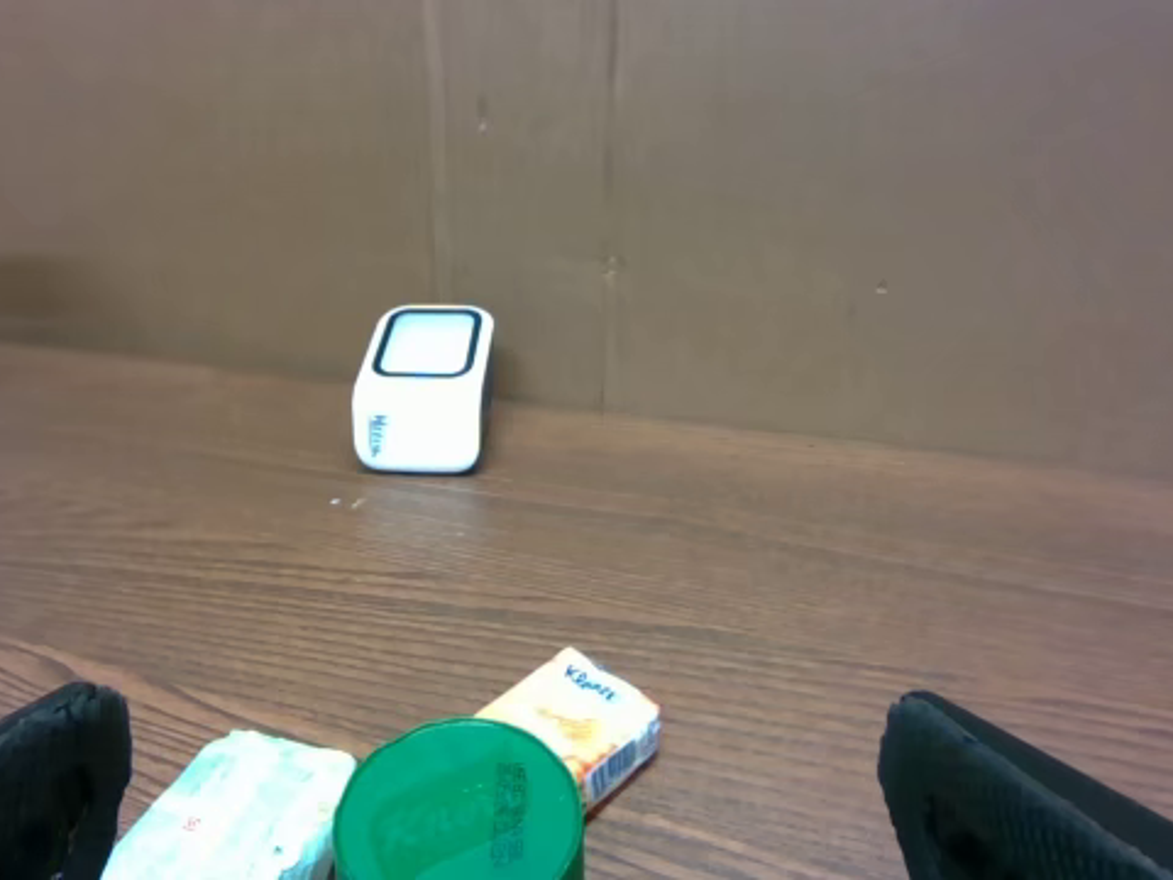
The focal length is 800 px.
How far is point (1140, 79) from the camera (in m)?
0.446
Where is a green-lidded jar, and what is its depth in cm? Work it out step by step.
Pixel: (460, 810)
Opposite edges: (343, 799), (577, 799)
Size in pixels = 577 - 343 = 234 px
Real size ≈ 6.2 cm
Depth = focal length × real size / size in pixels = 800 × 6.2 / 234 = 21.2 cm
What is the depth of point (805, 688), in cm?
35.8
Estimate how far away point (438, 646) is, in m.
0.390
